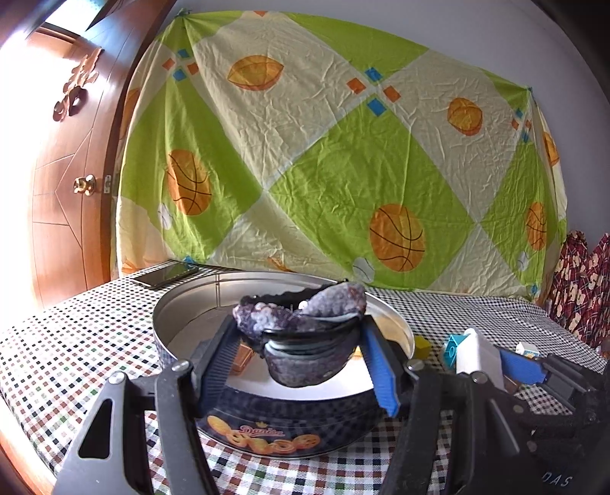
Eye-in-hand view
Query: Which is closer to the camera if you compare the surface at (388, 367) and the surface at (120, 180)?
Result: The surface at (388, 367).
Query: Distance of the surface at (120, 180) relative to the surface at (388, 367)?
Result: 682 mm.
Query: Compute the depth of the surface at (167, 80) in camera coordinates.
Result: 426 mm.
Query: How far would I have to move to get from the surface at (167, 80) to the surface at (184, 126) in a straight line?
Result: 192 mm.
Query: I'd like the distance from the camera to the surface at (307, 247).
Result: 544 mm.
Query: how far away is the surface at (360, 160) from the camera in this shot
Result: 467 mm.
Query: Estimate the camera's range to the surface at (184, 126).
Result: 459 mm.
Query: Need depth of the surface at (174, 204) from the camera.
Result: 505 mm.
